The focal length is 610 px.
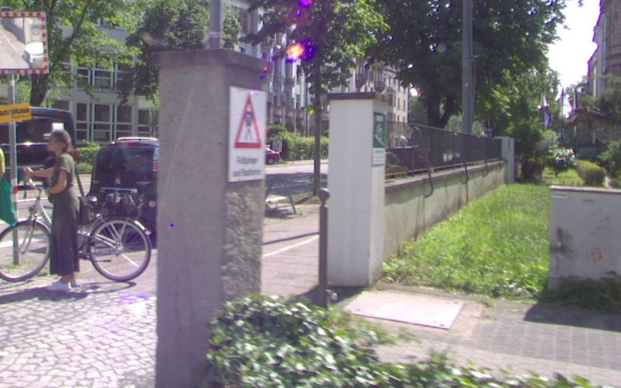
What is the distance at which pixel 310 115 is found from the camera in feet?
56.7

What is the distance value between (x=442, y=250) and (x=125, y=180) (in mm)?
4726

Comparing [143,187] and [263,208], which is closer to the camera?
[263,208]

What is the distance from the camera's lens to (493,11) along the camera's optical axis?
1259 inches

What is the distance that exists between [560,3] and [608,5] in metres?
36.0

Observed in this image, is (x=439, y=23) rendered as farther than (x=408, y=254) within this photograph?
Yes

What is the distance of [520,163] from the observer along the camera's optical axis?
3057 centimetres

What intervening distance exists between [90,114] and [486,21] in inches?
1077

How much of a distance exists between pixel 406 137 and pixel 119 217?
13.5 feet

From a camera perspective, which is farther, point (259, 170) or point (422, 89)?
point (422, 89)

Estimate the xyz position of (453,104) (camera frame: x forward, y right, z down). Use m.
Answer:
(34.32, 7.61, -4.75)

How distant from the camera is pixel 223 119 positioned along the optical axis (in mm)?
3312

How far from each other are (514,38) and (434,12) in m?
3.54

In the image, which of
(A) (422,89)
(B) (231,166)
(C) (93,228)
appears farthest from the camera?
(A) (422,89)

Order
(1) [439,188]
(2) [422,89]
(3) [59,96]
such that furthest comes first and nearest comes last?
(3) [59,96] > (2) [422,89] > (1) [439,188]

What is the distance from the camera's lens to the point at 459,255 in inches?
298

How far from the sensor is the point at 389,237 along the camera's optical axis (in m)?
7.15

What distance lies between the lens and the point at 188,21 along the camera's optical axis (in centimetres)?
3684

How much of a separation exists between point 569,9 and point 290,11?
73.7 ft

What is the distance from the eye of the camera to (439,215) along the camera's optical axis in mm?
10124

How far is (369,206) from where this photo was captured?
20.4 ft

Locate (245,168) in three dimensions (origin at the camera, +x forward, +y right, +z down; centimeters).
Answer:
(353, -38, -14)

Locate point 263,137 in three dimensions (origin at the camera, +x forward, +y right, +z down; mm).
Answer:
(3711, -292, -332)
